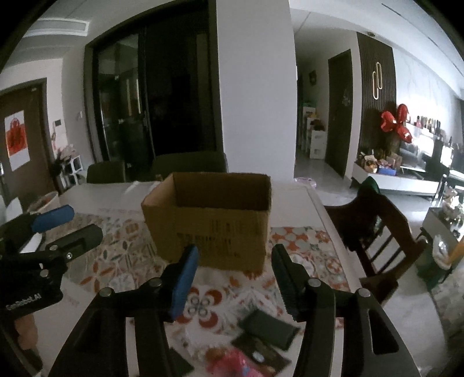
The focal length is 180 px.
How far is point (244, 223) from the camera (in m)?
0.27
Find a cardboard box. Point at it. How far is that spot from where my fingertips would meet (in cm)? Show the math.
Where the fingertips would meet: pixel (236, 249), depth ≈ 12.9 cm
Cardboard box: pixel (219, 212), depth ≈ 26.7 cm
Forward = object depth - fingertip depth = 26.7 - 12.9 = 13.8 cm
Right of the fingertips ≈ -2.3 cm
Down from the fingertips ≈ -1.7 cm
Total distance = √(forward² + right² + down²) = √(13.8² + (-2.3)² + (-1.7)²) = 14.1 cm
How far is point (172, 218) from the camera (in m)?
0.29
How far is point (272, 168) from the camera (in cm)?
147.3
